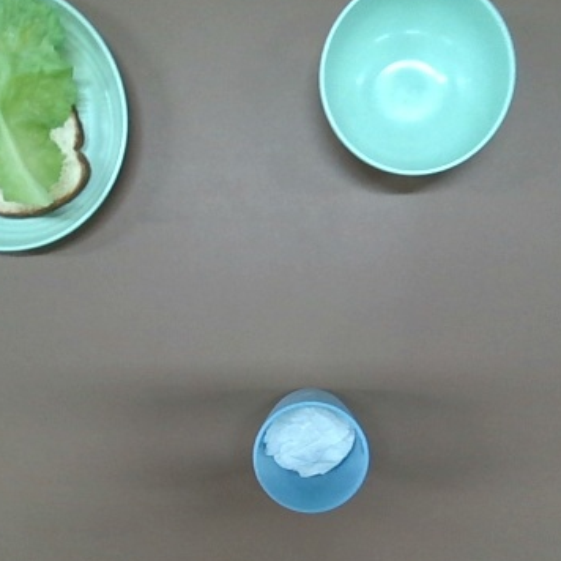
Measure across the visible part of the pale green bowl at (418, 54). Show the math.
Real span ≈ 13.5 cm
Edges: (320, 75), (514, 75)
Span in pixels = 514 - 320 = 194 px
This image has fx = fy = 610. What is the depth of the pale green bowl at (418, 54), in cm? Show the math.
Depth = focal length * real span / span in pixels = 610 * 13.5 / 194 = 42.4 cm
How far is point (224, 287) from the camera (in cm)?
50.6
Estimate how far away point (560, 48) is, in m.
0.469
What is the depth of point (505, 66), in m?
0.424
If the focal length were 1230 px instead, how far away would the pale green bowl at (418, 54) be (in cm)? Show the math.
Depth = focal length * real span / span in pixels = 1230 * 13.5 / 194 = 85.6 cm
